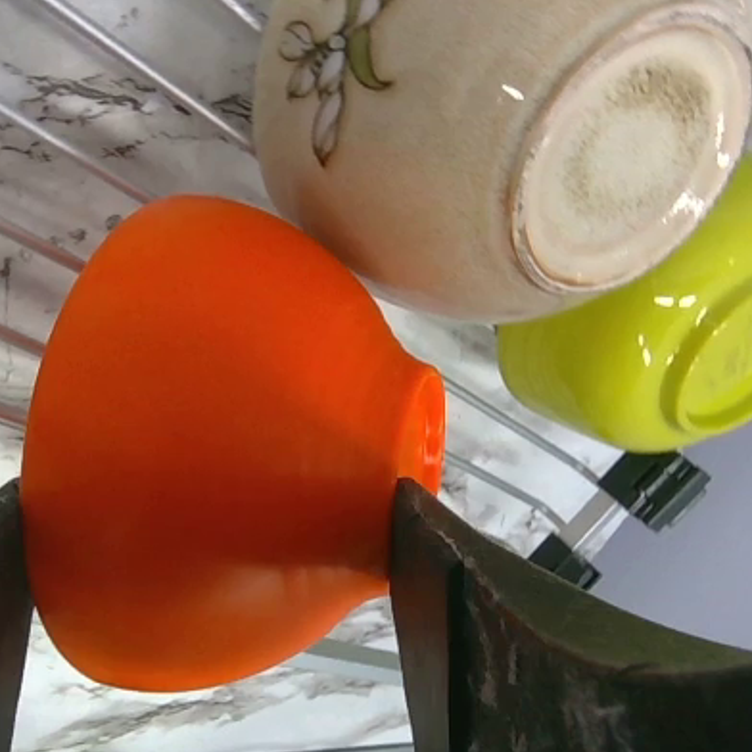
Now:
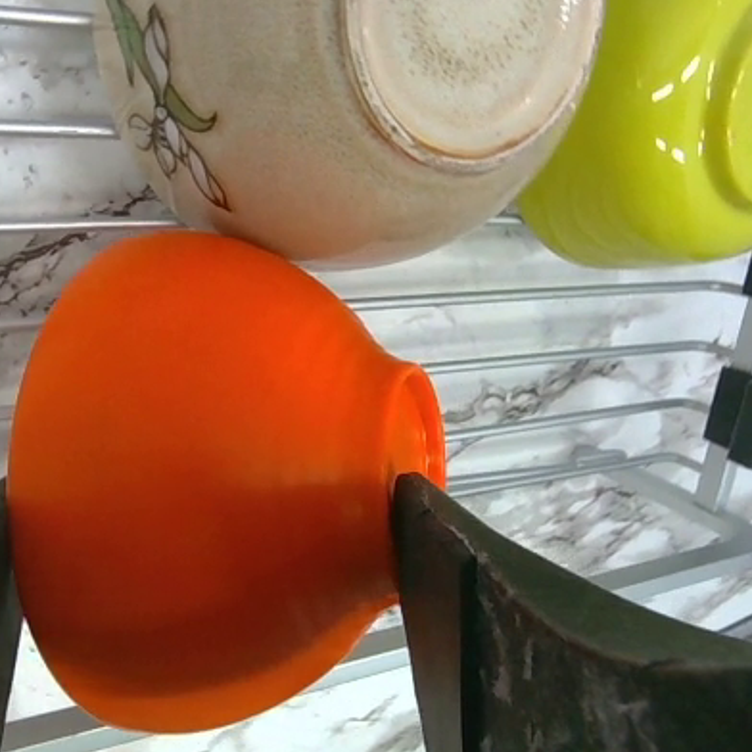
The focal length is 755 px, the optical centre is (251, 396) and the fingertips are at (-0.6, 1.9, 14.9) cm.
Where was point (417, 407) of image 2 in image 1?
[426, 411]
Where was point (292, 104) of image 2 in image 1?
[463, 125]
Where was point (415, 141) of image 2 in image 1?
[523, 227]
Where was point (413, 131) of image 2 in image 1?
[526, 218]
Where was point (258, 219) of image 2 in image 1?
[347, 192]
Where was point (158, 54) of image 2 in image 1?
out of view
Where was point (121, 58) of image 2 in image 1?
out of view
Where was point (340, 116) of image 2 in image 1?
[490, 164]
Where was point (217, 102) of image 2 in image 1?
[400, 73]
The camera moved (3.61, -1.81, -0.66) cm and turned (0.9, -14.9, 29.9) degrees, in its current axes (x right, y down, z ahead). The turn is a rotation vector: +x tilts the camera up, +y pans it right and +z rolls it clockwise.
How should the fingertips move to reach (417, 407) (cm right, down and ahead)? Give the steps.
Match in image 1: (426, 411)
Lens distortion: small
Corrected for the turn = (426, 411) rotated by (-0.9, 14.9, -29.9) degrees = (627, 273)
Shift in x = 627 - 417 = 210 px
Pixels from centre = 627 - 251 = 376 px
Depth = (focal length * move right - pixels from centre * move ahead) / shift = (755 * 3.61 - 376 * (-0.66)) / 210 = (2725.55 - (-248.16)) / 210 = 2973.71 / 210 = 14.2 cm
Right of the camera = (x - centre x) * depth / focal length = (417 - 251) * 14.2 / 755 = 3.1 cm
Down from the camera = (y - centre y) * depth / focal length = (407 - 396) * 14.2 / 755 = 0.2 cm
Offset = (right, down, depth) - fingertips = (3.1, 0.2, 14.2) - (-0.6, 1.9, 14.9) = (3.7, -1.7, -0.7) cm
Between the fingers? maybe
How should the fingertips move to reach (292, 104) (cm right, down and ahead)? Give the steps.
Match in image 1: (463, 125)
Lens distortion: small
Corrected for the turn = (463, 125) rotated by (-0.9, 14.9, -29.9) degrees = (501, -12)
Shift in x = 501 - 292 = 209 px
Pixels from centre = 501 - 251 = 250 px
Depth = (focal length * move right - pixels from centre * move ahead) / shift = (755 * 3.61 - 250 * (-0.66)) / 209 = (2725.55 - (-165)) / 209 = 2890.55 / 209 = 13.8 cm
Right of the camera = (x - centre x) * depth / focal length = (292 - 251) * 13.8 / 755 = 0.7 cm
Down from the camera = (y - centre y) * depth / focal length = (104 - 396) * 13.8 / 755 = -5.3 cm
Offset = (right, down, depth) - fingertips = (0.7, -5.3, 13.8) - (-0.6, 1.9, 14.9) = (1.3, -7.2, -1.1) cm
Between the fingers? no
